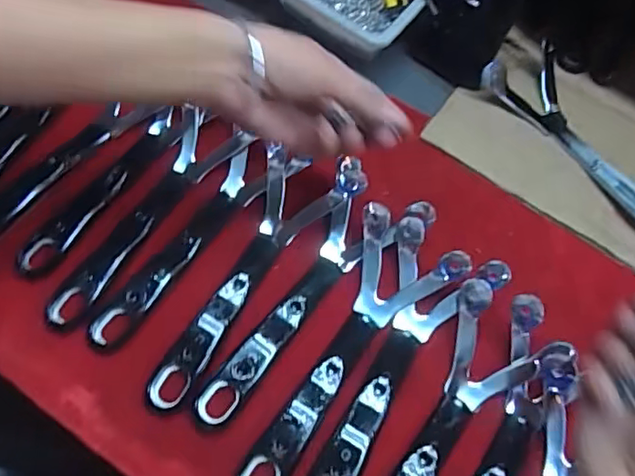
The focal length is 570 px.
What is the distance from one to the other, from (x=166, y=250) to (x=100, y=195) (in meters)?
0.072

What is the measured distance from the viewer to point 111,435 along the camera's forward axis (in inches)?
15.50

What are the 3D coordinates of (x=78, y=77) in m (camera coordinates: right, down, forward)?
(-0.135, -0.091, 0.312)

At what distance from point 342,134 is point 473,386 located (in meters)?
0.206

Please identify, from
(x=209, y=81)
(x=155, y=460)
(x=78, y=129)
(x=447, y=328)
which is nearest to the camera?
(x=209, y=81)

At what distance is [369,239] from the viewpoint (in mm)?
448

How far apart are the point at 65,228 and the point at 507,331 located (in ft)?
1.119

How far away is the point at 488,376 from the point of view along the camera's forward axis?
1.381 ft

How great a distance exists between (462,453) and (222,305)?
0.198 m

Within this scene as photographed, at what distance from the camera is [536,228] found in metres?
0.483

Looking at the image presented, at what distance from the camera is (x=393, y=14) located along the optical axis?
525 millimetres

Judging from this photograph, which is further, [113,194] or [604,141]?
[604,141]

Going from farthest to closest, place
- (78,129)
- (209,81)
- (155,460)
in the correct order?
(78,129) → (155,460) → (209,81)

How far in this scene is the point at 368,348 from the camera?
1.401ft

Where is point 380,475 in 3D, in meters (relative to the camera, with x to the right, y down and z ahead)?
(0.042, 0.156, 0.394)

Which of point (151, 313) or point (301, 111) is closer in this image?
point (301, 111)

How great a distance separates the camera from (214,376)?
1.333ft

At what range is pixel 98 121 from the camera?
47.8 centimetres

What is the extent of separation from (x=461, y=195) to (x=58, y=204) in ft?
1.081

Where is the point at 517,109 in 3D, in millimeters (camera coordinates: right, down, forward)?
(179, -115, 505)

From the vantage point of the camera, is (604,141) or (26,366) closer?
(26,366)

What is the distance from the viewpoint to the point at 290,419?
0.400 meters

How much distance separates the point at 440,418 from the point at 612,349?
12.8 cm
